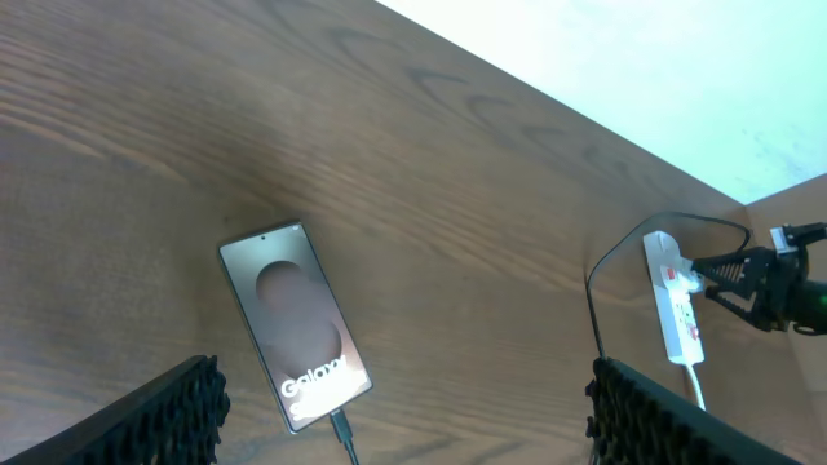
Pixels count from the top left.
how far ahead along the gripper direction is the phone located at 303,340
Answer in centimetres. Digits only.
20.2
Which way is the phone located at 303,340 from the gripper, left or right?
left
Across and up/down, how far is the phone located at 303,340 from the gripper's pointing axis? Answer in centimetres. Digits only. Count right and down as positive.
(-9.4, 16.0)
